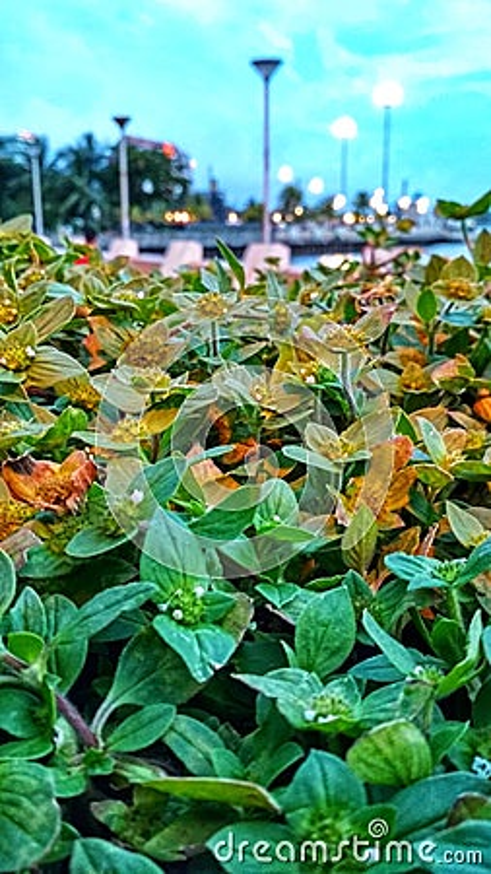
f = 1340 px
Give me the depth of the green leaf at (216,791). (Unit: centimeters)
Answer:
Approx. 51.7 cm
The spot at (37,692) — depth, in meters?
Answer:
Approx. 0.561 m
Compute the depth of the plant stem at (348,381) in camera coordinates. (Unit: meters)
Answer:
Approx. 0.768 m
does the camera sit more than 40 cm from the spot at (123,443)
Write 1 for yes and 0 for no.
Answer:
1
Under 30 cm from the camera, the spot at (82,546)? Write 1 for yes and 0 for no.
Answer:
0
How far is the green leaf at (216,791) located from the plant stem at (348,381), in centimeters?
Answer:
Approx. 31.0 cm
